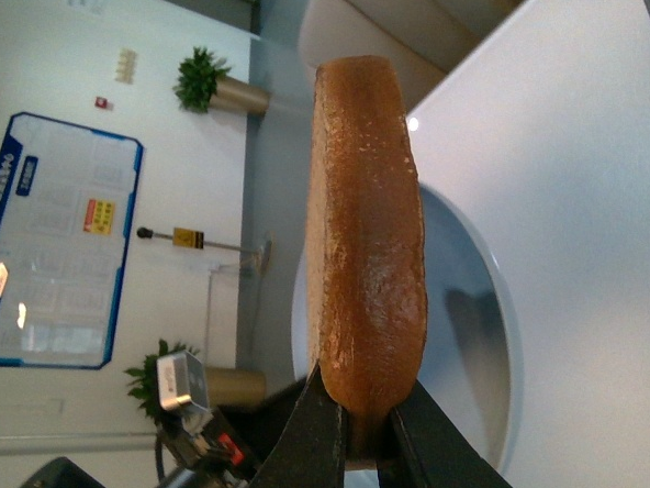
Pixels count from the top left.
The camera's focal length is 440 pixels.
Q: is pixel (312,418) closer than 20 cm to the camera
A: Yes
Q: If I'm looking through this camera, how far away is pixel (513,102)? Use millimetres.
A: Roughly 595 mm
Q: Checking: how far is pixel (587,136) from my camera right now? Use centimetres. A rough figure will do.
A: Roughly 49 cm
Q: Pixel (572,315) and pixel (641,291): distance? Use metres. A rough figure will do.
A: Roughly 0.07 m
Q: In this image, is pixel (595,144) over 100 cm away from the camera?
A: No
